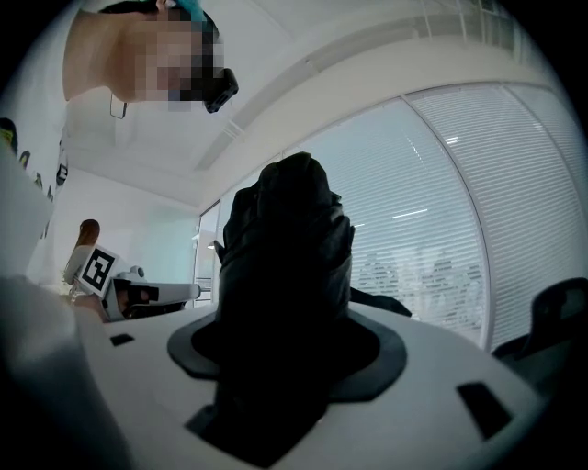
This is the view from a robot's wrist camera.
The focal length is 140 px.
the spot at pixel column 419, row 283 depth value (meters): 0.51
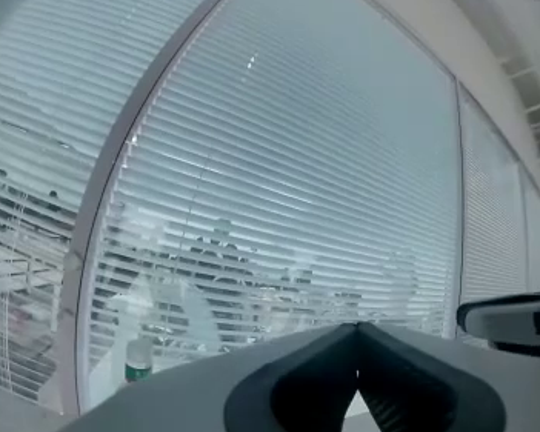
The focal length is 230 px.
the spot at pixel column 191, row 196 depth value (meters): 0.50
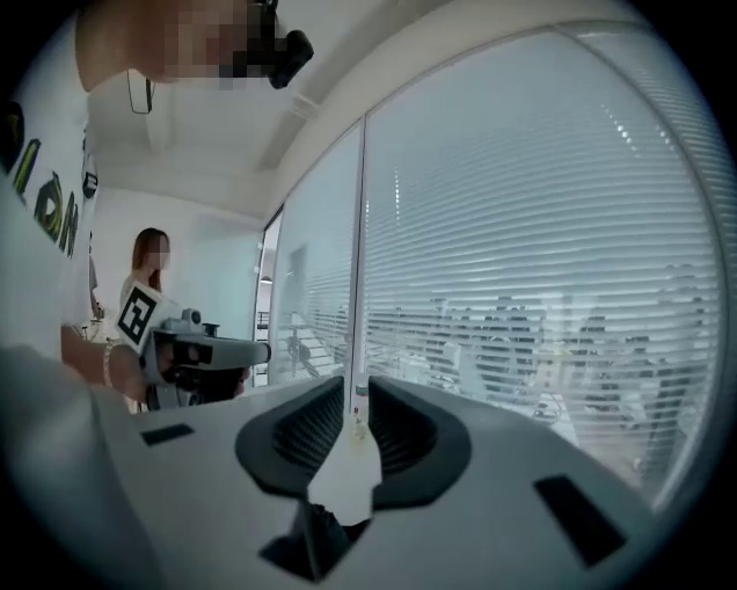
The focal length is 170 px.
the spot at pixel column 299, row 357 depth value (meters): 1.02
